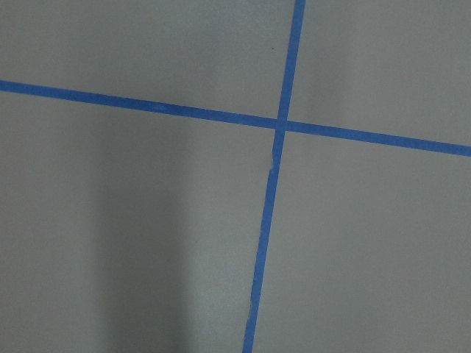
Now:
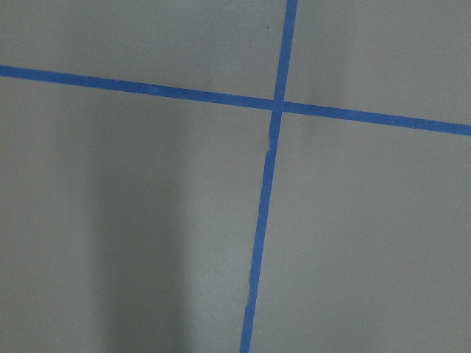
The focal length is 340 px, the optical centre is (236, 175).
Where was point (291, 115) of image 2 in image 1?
[294, 134]
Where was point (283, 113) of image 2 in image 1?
[286, 132]
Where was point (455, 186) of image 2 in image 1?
[454, 205]
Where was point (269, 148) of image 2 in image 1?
[272, 167]
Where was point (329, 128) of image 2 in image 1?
[331, 147]
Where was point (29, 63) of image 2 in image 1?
[35, 79]
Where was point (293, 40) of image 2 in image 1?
[297, 61]
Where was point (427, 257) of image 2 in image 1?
[426, 274]
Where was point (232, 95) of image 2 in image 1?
[237, 114]
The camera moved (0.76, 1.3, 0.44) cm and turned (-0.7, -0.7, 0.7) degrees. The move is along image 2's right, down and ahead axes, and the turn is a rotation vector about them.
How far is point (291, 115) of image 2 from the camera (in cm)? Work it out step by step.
Match in image 1: (294, 134)
Lens distortion: small
Without the rotation = (294, 134) rotated by (0.7, 0.7, -0.7) degrees = (298, 129)
Parallax in y = 129 − 115 = 14 px
Pixels from centre = 129 − 175 = -46 px
Depth = (focal length × move down − pixels from centre × move ahead) / parallax = (340 × 1.3 − (-46) × 0.44) / 14 = (442 − (-20.24)) / 14 = 462.24 / 14 = 33.0 cm
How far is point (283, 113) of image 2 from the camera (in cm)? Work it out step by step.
Match in image 1: (286, 132)
Lens distortion: small
Without the rotation = (286, 132) rotated by (0.7, 0.7, -0.7) degrees = (290, 127)
Parallax in y = 127 − 113 = 14 px
Pixels from centre = 127 − 175 = -48 px
Depth = (focal length × move down − pixels from centre × move ahead) / parallax = (340 × 1.3 − (-48) × 0.44) / 14 = (442 − (-21.12)) / 14 = 463.12 / 14 = 33.1 cm
